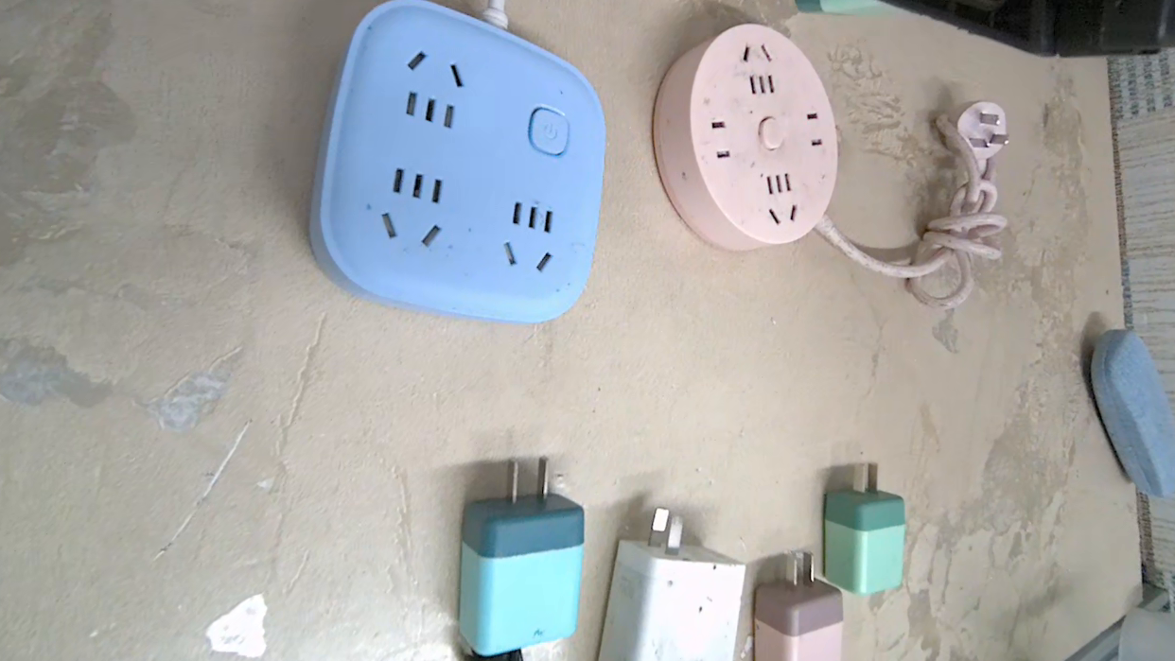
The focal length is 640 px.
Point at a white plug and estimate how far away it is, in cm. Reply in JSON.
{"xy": [679, 586], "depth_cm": 26.2}
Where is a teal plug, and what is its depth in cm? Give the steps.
Location: (521, 534)
Endpoints: (462, 555), (581, 560)
Size in the image = √((581 − 462)² + (560 − 555)²) = 119 px
Real size ≈ 4.3 cm
Distance = focal length × real size ÷ size in the image = 640 × 4.3 ÷ 119 = 23.1 cm
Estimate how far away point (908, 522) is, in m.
0.410
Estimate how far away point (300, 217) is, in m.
0.209
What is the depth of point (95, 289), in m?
0.181
